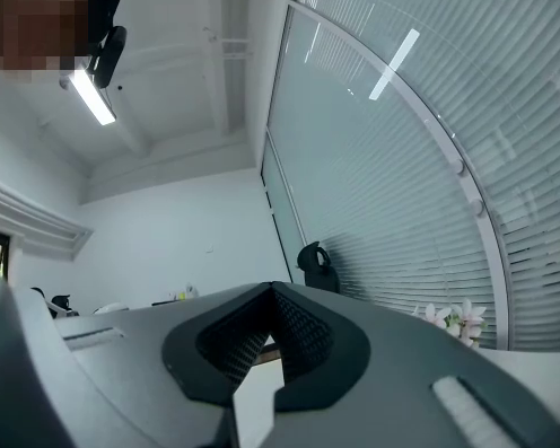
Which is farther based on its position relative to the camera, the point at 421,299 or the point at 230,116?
the point at 230,116

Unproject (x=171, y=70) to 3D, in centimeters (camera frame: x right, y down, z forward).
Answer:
(-133.1, -181.6, 133.7)

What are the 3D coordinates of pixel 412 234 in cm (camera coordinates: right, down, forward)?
(41.1, 4.2, 45.9)

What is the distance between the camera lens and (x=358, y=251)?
74.7 cm

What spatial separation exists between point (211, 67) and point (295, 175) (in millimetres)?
1734

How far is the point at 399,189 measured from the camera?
466 millimetres

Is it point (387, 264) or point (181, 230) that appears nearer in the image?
point (387, 264)

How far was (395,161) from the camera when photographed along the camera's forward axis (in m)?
0.446

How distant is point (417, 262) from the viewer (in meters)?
0.461

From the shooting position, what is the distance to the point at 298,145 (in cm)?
102.3

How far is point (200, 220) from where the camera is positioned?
82.95 inches

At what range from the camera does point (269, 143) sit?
1606 mm

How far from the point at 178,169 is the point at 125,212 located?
1017mm

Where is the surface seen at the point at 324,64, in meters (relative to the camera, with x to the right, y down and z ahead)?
(0.205, -0.690, 0.546)

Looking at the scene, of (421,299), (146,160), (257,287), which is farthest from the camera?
(146,160)

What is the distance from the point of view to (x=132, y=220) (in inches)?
75.52

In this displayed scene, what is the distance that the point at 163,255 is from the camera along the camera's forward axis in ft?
6.288

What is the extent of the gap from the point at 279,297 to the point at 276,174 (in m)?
1.654

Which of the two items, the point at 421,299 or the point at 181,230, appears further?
the point at 181,230

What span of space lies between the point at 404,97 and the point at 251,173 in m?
2.246

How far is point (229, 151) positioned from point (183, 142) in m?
0.829

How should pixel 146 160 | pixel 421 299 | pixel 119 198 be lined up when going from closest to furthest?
pixel 421 299, pixel 119 198, pixel 146 160

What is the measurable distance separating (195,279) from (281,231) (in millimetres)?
1200
